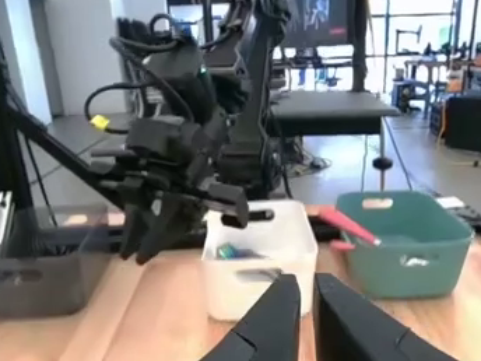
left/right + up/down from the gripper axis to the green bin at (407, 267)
right 153 mm; down 191 mm
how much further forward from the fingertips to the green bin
377 mm
